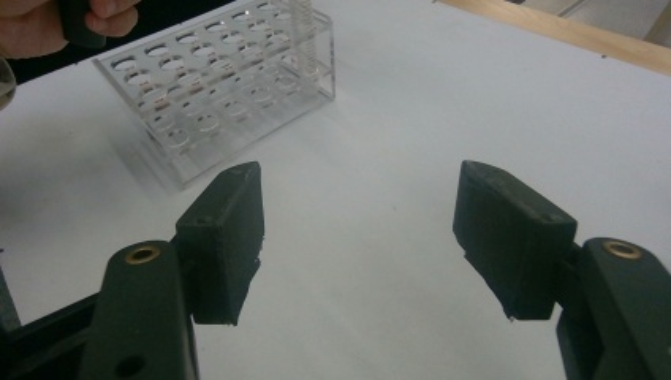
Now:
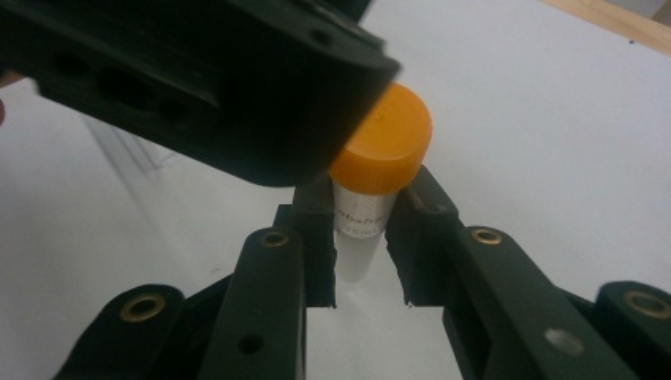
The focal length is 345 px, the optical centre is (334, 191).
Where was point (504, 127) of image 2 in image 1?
[485, 137]
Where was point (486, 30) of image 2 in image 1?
[468, 55]
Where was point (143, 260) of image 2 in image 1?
hidden
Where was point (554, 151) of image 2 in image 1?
[533, 155]
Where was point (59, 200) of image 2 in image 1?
[99, 221]
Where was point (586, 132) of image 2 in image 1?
[562, 136]
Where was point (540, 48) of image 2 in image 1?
[517, 66]
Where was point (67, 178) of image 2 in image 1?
[106, 202]
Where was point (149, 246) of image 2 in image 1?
hidden
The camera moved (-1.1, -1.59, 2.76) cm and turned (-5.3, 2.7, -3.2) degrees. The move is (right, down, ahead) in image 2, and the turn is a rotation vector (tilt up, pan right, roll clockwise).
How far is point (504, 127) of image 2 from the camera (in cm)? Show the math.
Match in image 1: (485, 137)
Lens distortion: small
With the camera's turn undone = (485, 137) rotated by (5.3, -2.7, 3.2) degrees = (472, 113)
Shift in x = 472 − 504 = -32 px
Pixels from centre = 472 − 334 = 138 px
Depth = (focal length × move right − pixels from centre × move ahead) ÷ shift = (345 × (-1.1) − 138 × 2.76) ÷ (-32) = (-379.5 − 380.88) ÷ (-32) = -760.38 ÷ (-32) = 23.8 cm
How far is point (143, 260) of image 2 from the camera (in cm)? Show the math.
Match in image 1: hidden, so can't triangulate
Depth by eye ≈ 18.4 cm
